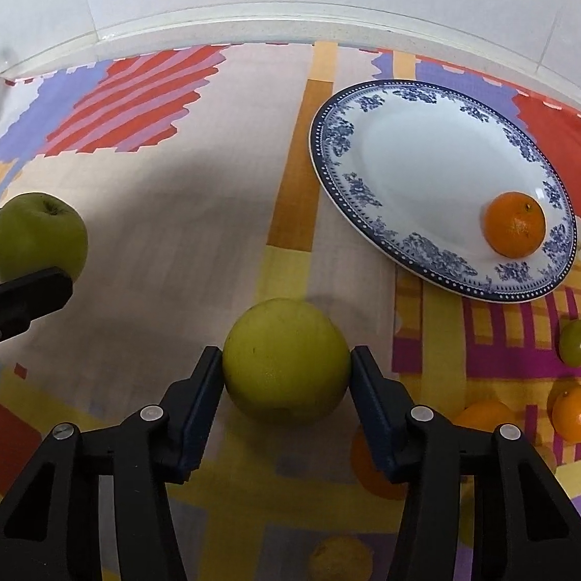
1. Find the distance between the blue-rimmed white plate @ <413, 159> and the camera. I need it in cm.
The blue-rimmed white plate @ <413, 159> sits about 20.3 cm away.
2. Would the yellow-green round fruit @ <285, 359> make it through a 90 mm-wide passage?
Yes.
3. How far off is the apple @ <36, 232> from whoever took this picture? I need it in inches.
Maybe 3.6 in.
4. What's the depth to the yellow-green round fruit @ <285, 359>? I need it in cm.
That's 9.6 cm.
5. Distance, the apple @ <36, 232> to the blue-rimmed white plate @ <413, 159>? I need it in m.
About 0.227 m, straight-line.
